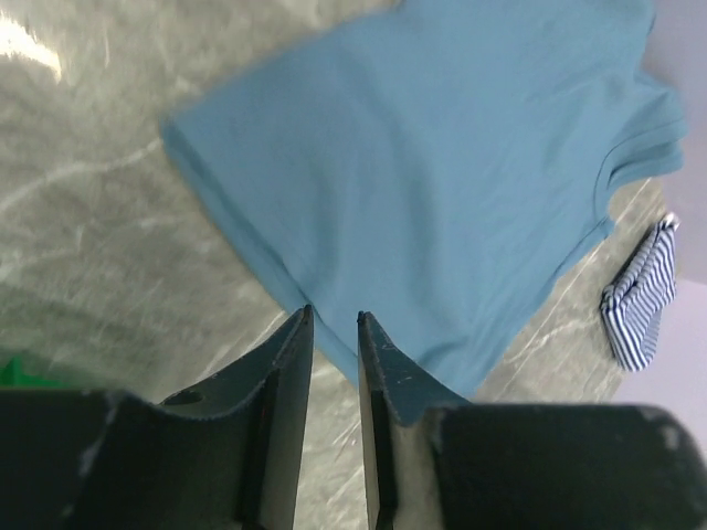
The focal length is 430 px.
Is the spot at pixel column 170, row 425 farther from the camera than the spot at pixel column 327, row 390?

no

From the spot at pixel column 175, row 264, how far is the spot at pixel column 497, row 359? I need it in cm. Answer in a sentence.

The straight-line distance between the spot at pixel column 175, row 264 and the spot at pixel column 497, row 359 is 35.2 cm.

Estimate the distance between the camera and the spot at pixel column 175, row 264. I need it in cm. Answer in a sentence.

Along the camera's viewing axis, the spot at pixel column 175, row 264 is 22.3 cm out.

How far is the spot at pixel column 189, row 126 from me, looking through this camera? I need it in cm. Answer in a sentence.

Along the camera's viewing axis, the spot at pixel column 189, row 126 is 20.6 cm out.

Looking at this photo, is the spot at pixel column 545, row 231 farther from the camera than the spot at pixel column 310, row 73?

yes

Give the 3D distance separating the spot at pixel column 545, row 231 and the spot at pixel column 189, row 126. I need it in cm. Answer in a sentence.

The spot at pixel column 545, row 231 and the spot at pixel column 189, row 126 sit about 35.5 cm from each other.

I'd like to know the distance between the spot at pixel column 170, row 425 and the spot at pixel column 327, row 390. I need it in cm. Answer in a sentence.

As the crow flies, the spot at pixel column 170, row 425 to the spot at pixel column 327, row 390 is 28.6 cm.

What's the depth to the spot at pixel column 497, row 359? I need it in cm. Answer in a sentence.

The spot at pixel column 497, row 359 has a depth from the camera of 45.5 cm.

